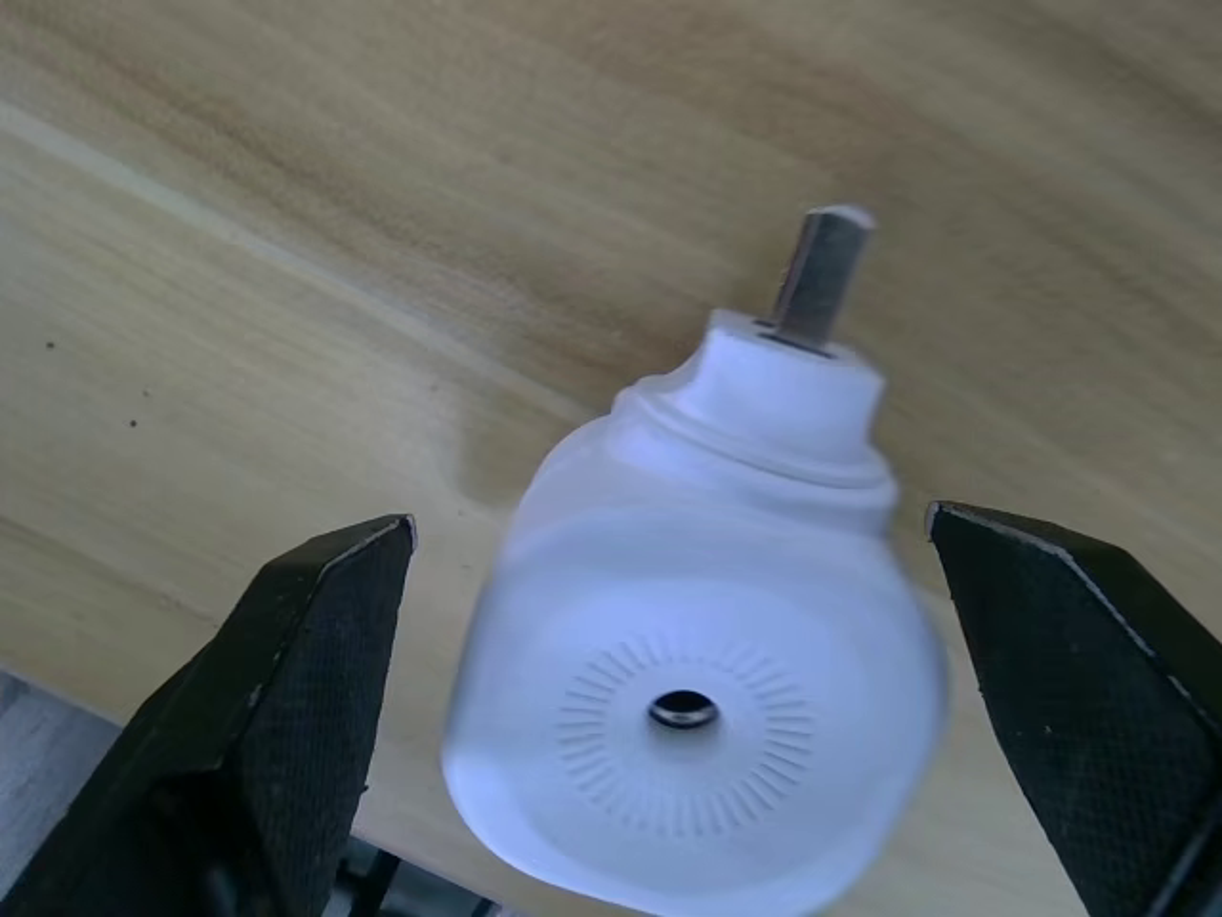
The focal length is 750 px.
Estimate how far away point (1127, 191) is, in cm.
9.7
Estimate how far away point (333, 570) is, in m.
0.077
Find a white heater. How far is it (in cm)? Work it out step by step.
Location: (699, 717)
Endpoints: (525, 493), (922, 613)
Size in pixels = √((922 - 525)² + (613 - 493)²) = 415 px
Physical size ≈ 4.7 cm
Distance = focal length × physical size / size in pixels = 750 × 4.7 / 415 = 8.5 cm
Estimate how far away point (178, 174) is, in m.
0.107
